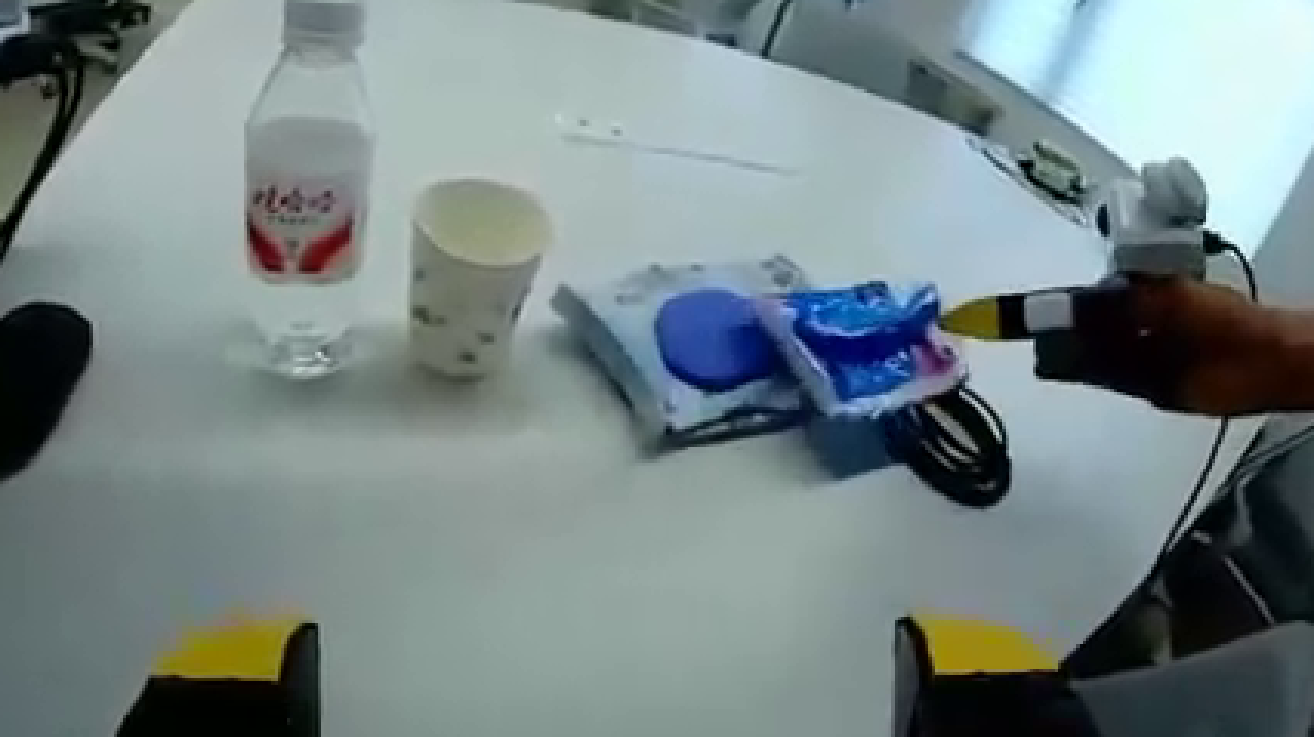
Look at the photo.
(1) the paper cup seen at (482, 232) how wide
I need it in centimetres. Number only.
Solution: 5.4
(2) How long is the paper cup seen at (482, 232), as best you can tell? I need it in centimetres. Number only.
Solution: 9.6
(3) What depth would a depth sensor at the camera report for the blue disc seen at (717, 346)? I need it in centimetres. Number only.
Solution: 38.1
